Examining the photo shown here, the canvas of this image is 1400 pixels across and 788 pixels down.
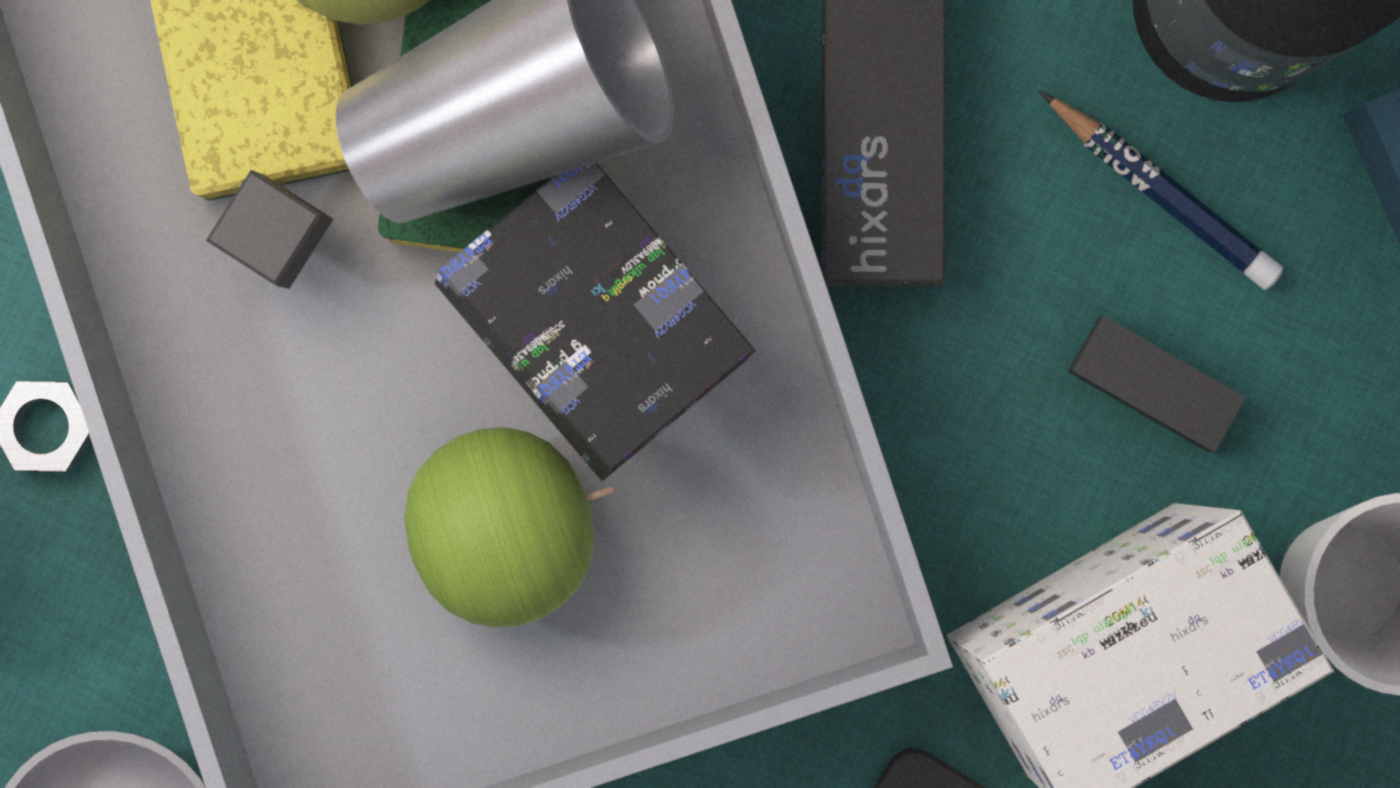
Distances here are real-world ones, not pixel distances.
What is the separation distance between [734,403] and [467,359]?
100mm

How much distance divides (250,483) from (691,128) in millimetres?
209

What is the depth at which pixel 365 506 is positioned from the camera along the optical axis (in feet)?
4.292

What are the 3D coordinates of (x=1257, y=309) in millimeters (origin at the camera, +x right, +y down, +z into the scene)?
(206, -31, 1313)

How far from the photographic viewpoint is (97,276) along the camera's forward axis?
51.55 inches

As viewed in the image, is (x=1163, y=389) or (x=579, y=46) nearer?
(x=579, y=46)

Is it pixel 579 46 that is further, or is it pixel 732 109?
pixel 732 109

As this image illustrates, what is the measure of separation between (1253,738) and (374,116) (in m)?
0.397

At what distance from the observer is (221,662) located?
130.7 cm

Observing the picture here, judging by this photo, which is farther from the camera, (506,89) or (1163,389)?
(1163,389)

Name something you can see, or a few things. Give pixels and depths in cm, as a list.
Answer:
- box (1141,651): 114.9 cm

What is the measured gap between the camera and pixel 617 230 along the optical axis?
1241mm

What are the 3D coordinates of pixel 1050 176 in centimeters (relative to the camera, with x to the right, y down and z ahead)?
(13.0, -8.1, 131.3)

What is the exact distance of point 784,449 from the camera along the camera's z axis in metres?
1.309

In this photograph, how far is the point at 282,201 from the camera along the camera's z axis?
125.0 cm

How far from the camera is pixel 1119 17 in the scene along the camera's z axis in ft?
4.312

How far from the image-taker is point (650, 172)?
131.0cm

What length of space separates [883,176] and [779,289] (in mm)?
64
